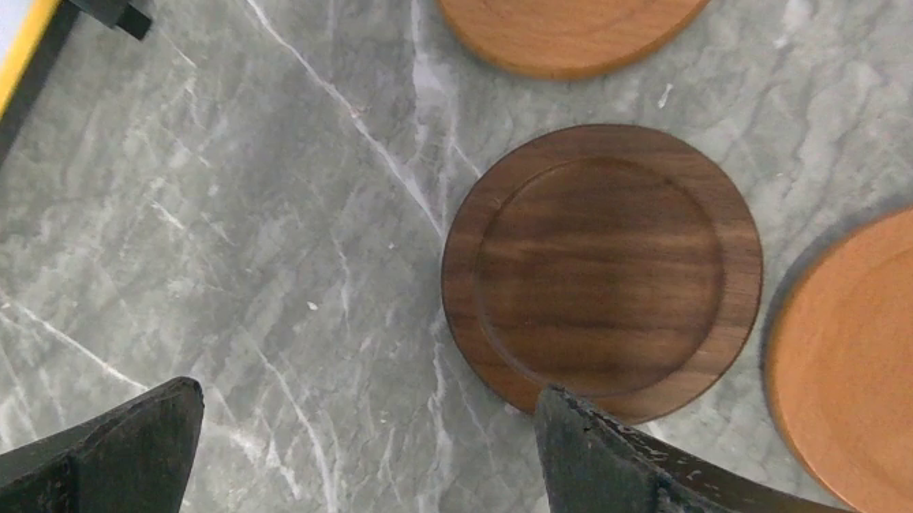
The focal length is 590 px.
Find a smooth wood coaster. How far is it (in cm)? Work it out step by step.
Pixel: (601, 255)
Opposite edges: (443, 253), (759, 288)
Apparent span = √((759 − 443)² + (288 − 253)²) = 318 px
True span ≈ 8.9 cm
Depth = focal length × true span / apparent span = 590 × 8.9 / 318 = 16.5 cm
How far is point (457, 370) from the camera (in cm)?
19.2
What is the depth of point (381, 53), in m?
0.195
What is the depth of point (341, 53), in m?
0.199
